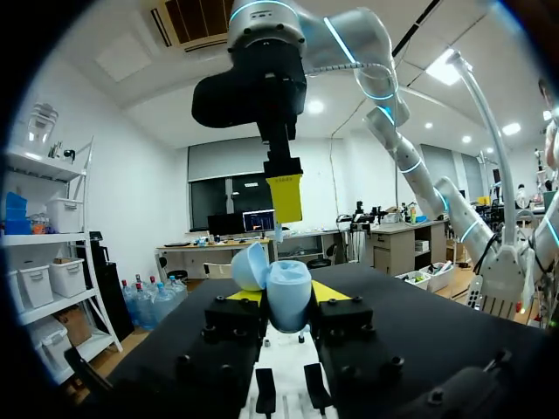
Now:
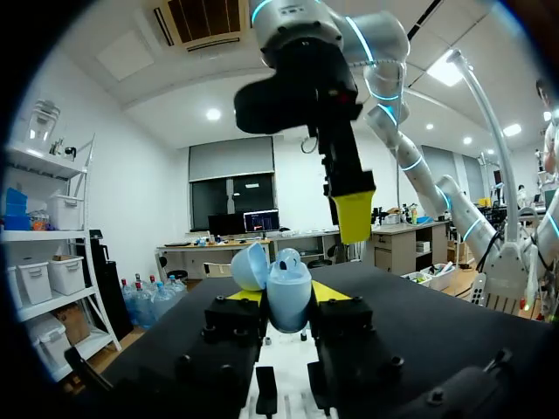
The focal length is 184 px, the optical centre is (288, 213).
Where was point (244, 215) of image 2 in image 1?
[244, 214]
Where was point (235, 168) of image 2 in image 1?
[233, 167]
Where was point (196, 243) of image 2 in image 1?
[196, 244]
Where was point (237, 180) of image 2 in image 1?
[235, 179]
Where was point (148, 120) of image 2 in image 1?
[147, 120]
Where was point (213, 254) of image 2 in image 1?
[213, 254]
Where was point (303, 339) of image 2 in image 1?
[301, 341]
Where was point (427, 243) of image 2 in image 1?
[426, 242]
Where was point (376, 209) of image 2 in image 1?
[374, 209]
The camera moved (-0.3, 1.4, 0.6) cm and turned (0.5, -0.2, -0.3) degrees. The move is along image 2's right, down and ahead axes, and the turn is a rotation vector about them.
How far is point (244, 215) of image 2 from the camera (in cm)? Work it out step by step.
Same point in image 1: (244, 214)
Lens distortion: small
Without the rotation = (244, 214) rotated by (-0.5, 0.2, 0.3) degrees = (245, 215)
Disparity in x = 245 - 244 = 1 px, too small to triangulate
Depth by eye: about 267.5 cm
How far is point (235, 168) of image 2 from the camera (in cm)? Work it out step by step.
Same point in image 1: (233, 167)
Lens distortion: small
Without the rotation = (233, 167) rotated by (-0.5, 0.2, 0.3) degrees = (234, 168)
Disparity in x = 234 - 235 = -1 px, too small to triangulate
Depth by eye: about 307.4 cm
